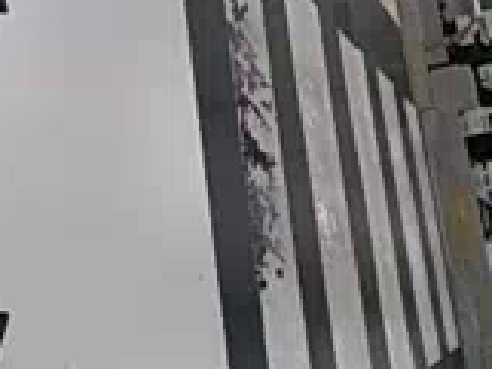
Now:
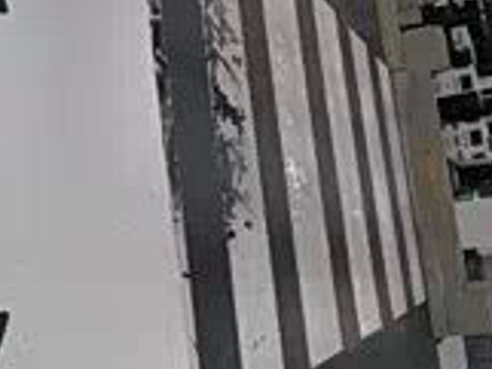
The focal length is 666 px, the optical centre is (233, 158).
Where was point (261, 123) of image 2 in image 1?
[291, 170]
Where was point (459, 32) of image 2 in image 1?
[486, 69]
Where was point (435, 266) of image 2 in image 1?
[468, 311]
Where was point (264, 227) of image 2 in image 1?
[295, 275]
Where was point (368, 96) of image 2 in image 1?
[396, 137]
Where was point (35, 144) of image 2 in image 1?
[83, 240]
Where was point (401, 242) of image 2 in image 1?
[433, 286]
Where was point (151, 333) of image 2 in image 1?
out of view
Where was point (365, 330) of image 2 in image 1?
out of view
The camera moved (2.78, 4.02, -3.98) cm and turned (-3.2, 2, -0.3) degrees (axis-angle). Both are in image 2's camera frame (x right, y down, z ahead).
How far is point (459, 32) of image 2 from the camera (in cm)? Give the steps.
In image 1: (486, 69)
Lens distortion: small
Without the rotation = (486, 69) rotated by (3.2, -2, 0.3) degrees = (462, 33)
Disparity in x = 462 − 459 = 3 px, too small to triangulate
Depth ≈ 879.3 cm
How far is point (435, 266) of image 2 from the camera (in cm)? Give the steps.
In image 1: (468, 311)
Lens distortion: small
Without the rotation = (468, 311) rotated by (3.2, -2, 0.3) degrees = (439, 272)
Disparity in y = 272 − 266 = 6 px, too small to triangulate
Depth ≈ 646.8 cm
